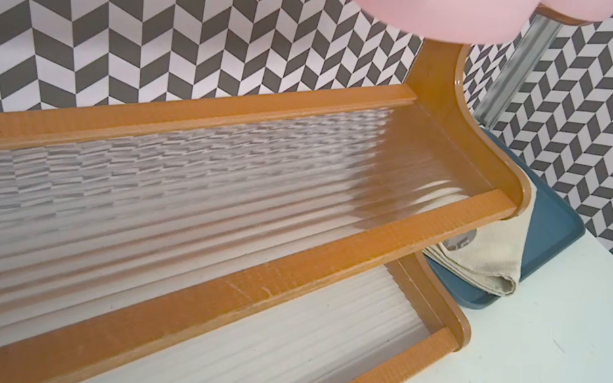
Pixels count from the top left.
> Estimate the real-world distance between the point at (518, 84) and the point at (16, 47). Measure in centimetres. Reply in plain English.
The estimated distance from the point at (16, 47) to the point at (518, 84) is 68.1 centimetres.
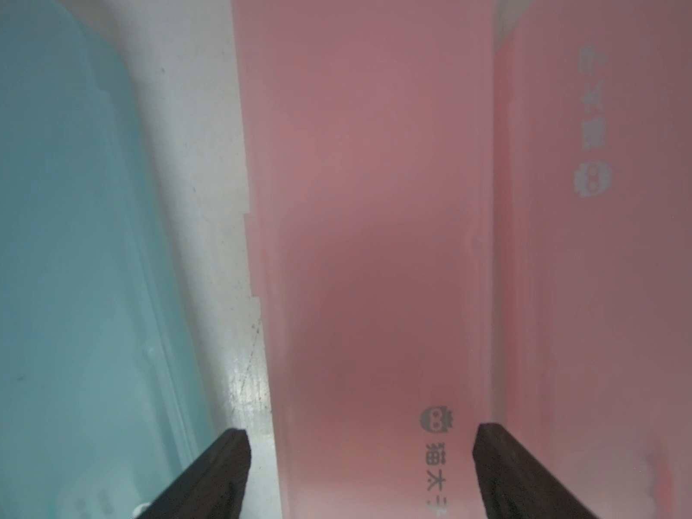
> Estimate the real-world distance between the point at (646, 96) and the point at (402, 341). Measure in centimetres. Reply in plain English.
The estimated distance from the point at (402, 341) to the point at (646, 96) is 10.9 centimetres.
